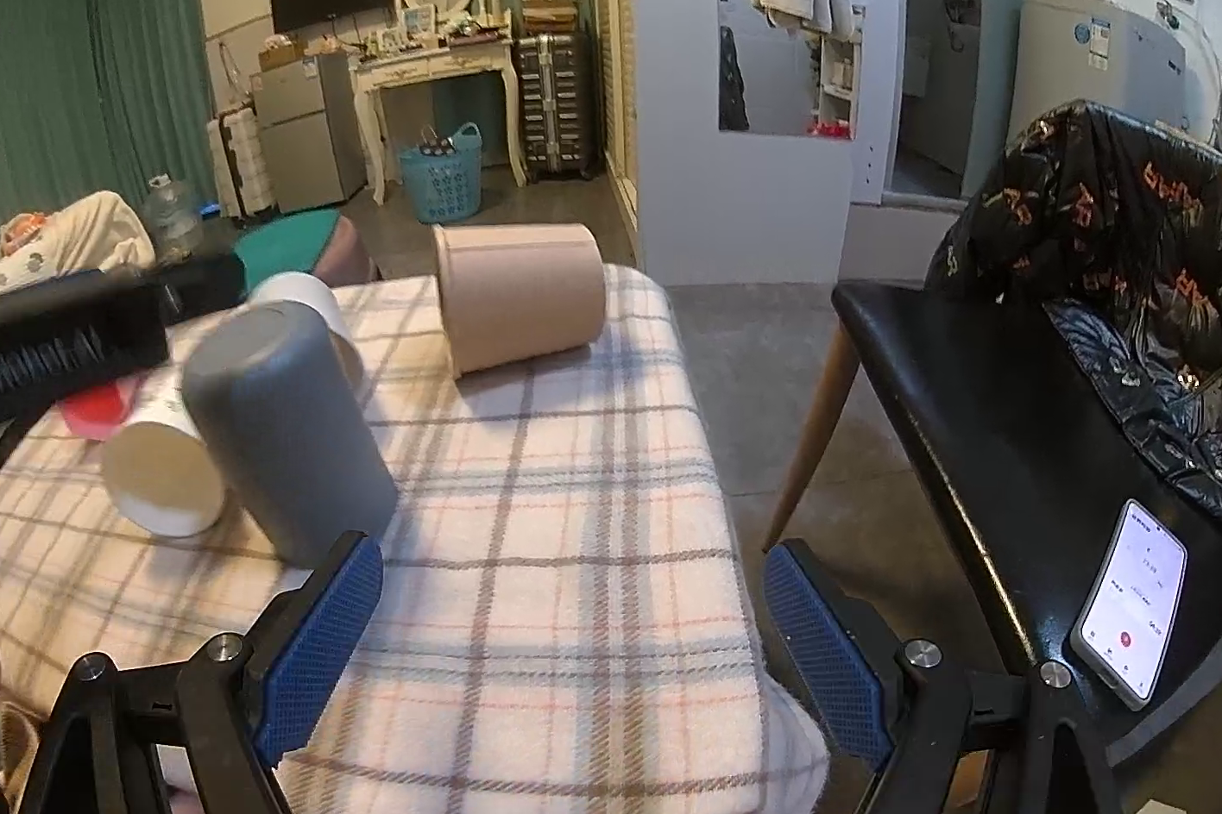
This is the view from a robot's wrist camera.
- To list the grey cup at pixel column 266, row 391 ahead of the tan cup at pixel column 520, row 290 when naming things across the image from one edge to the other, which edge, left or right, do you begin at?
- left
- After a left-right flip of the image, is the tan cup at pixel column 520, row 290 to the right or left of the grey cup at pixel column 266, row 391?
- left
